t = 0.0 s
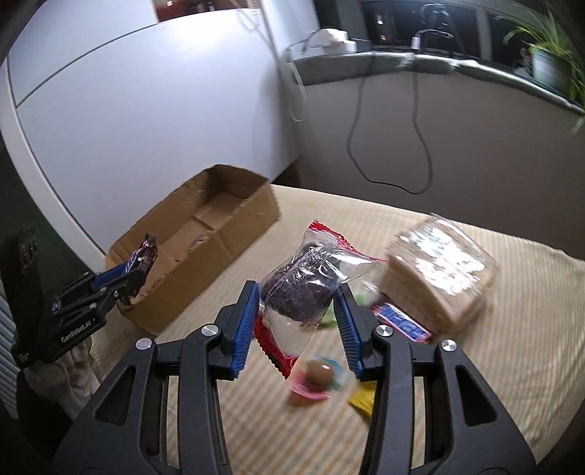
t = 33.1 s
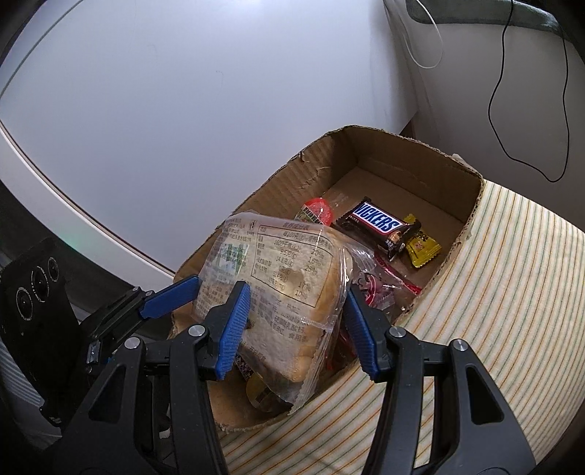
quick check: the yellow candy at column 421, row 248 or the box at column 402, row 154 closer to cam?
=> The yellow candy.
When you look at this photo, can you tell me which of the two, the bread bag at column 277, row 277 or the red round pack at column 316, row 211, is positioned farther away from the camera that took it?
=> The red round pack.
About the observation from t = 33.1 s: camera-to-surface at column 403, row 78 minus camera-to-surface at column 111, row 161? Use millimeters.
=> 208 millimeters.
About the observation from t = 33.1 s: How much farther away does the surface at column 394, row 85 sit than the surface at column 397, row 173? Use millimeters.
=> 159 millimeters.
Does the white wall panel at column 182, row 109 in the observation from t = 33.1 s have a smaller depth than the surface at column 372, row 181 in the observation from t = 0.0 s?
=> Yes.
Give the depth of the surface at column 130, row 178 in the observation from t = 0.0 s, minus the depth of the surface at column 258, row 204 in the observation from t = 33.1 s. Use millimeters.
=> 96 millimeters.
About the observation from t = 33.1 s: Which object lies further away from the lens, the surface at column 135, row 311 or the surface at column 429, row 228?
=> The surface at column 429, row 228.
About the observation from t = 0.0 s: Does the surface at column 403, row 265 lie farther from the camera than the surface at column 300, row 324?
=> Yes.
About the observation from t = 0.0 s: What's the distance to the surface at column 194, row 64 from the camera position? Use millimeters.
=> 338 millimeters.
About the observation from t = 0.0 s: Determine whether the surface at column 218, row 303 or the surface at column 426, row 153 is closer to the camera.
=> The surface at column 218, row 303.
